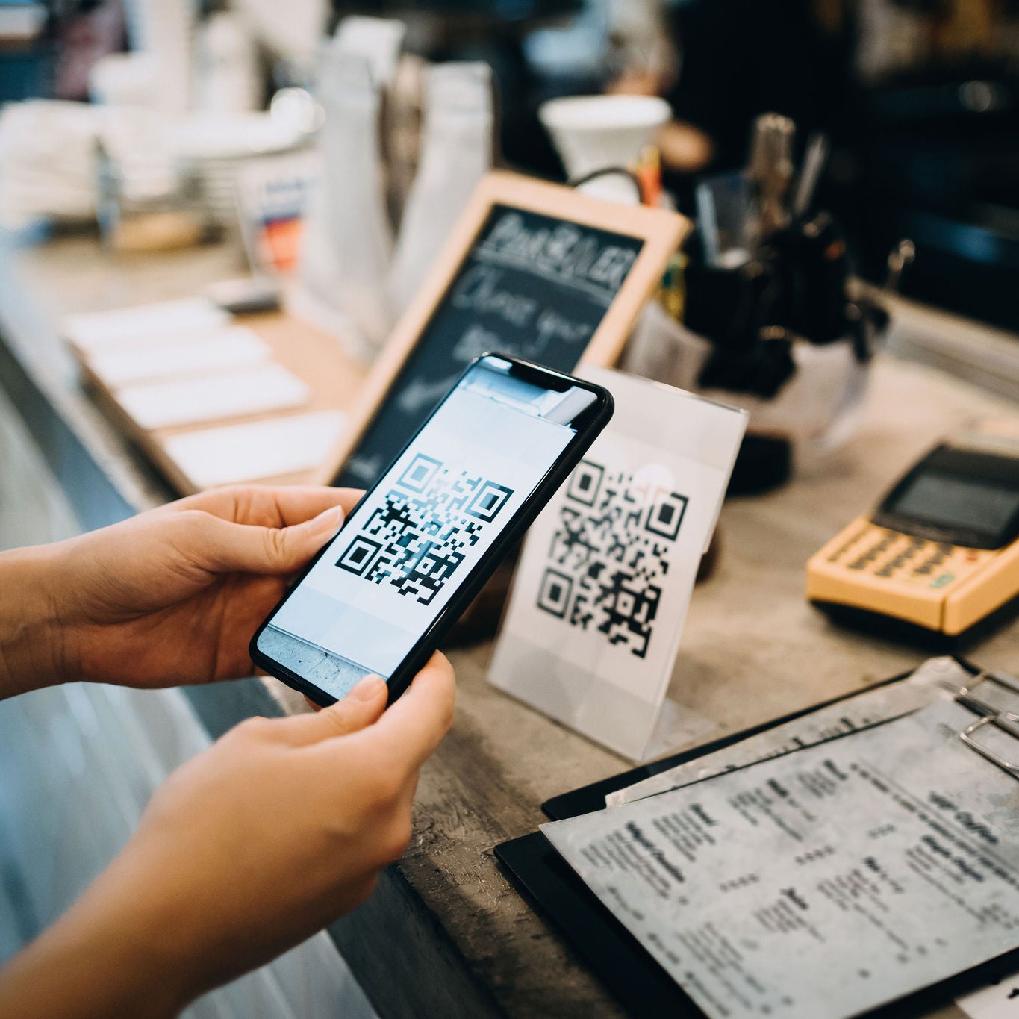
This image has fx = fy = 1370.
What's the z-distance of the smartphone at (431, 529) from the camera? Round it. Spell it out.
fifty-one centimetres
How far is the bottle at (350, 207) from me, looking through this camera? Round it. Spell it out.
eighty-nine centimetres
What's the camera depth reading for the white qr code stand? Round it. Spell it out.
fifty-five centimetres
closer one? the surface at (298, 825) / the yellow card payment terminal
the surface at (298, 825)
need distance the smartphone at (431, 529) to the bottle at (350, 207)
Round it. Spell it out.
forty-four centimetres
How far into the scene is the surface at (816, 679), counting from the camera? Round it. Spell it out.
fifty-seven centimetres
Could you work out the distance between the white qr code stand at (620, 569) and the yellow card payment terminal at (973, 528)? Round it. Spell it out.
seventeen centimetres
